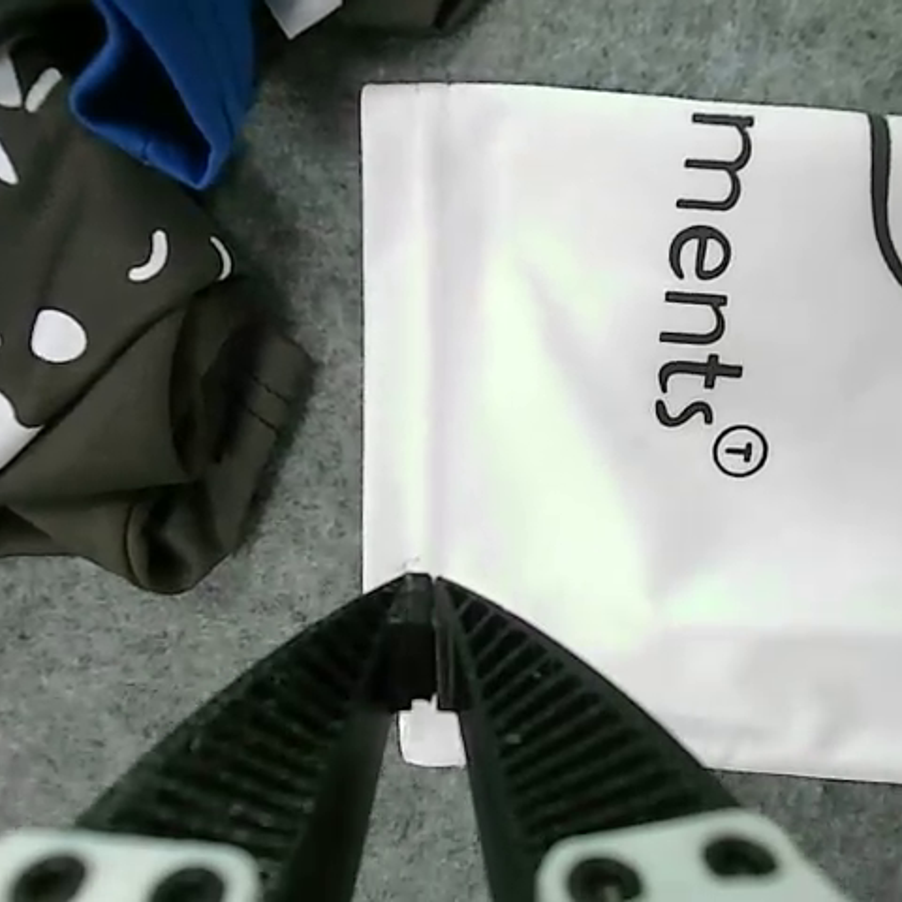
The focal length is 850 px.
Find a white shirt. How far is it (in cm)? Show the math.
Location: (592, 470)
Opposite edges: (721, 104), (721, 767)
Size in pixels = 767 - 104 = 663 px
Actual size ≈ 14.3 cm
Distance from the camera = focal length · actual size / size in pixels = 850 · 14.3 / 663 = 18.3 cm
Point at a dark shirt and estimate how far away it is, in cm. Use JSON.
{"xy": [106, 431], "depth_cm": 16.9}
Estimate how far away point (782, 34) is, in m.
0.177
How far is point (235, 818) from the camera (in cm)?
8.1
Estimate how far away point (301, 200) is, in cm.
18.9
